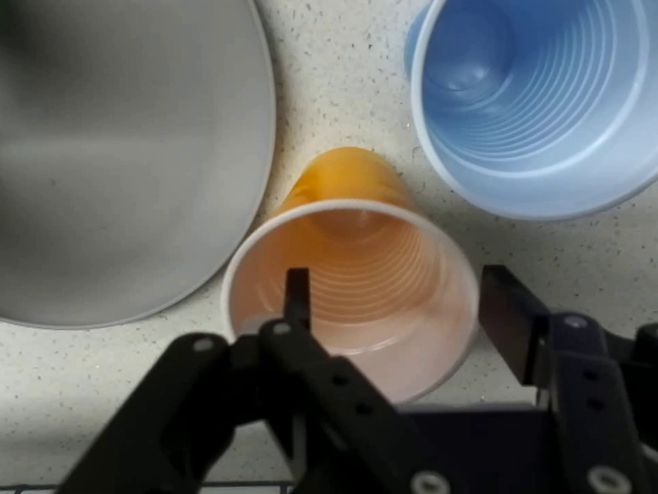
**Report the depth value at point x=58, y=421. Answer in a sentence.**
Its depth is about 13.6 inches.

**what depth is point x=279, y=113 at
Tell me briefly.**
Around 10.5 inches.

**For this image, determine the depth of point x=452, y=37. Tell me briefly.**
Maybe 9.9 inches.

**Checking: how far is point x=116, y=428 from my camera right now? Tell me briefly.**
3.5 inches.

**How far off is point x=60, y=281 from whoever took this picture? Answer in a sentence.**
It's 11.7 inches away.

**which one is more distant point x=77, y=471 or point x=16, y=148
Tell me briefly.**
point x=16, y=148

